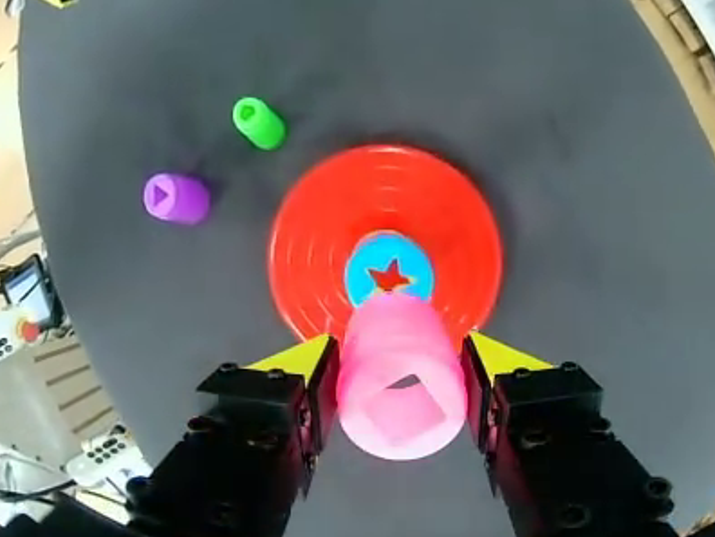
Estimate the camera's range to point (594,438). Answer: The camera is 6 centimetres from point (594,438).
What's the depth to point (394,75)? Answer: Roughly 27 centimetres.
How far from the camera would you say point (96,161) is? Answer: Depth: 30 centimetres.
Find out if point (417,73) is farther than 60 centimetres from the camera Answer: nope
